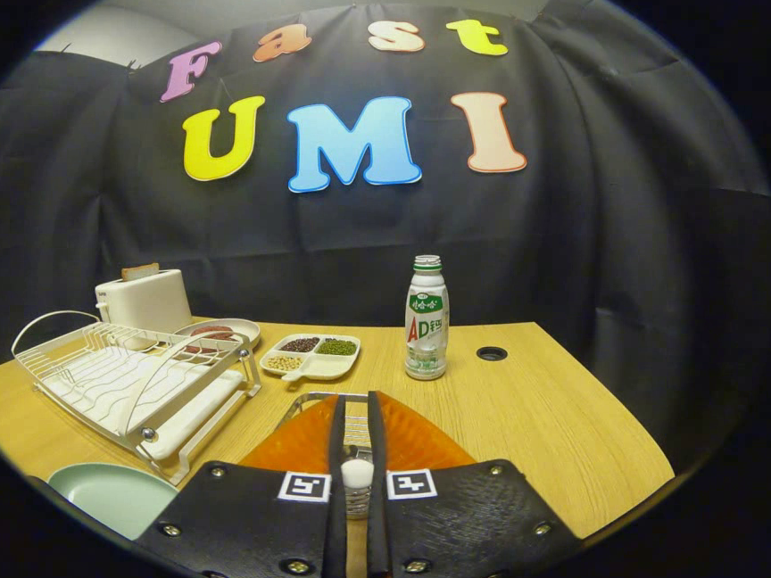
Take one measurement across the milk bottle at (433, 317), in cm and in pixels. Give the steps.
Real size: about 5.9 cm
Edge pixels: (405, 317), (449, 317)
Size in the image = 449 - 405 = 44 px
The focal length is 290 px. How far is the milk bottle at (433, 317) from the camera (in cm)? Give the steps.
Depth = focal length * real size / size in the image = 290 * 5.9 / 44 = 38.9 cm
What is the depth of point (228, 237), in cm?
75.8
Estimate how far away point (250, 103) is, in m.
0.69
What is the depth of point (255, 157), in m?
0.72
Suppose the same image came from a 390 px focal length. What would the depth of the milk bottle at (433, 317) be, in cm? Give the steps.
Depth = focal length * real size / size in the image = 390 * 5.9 / 44 = 52.3 cm
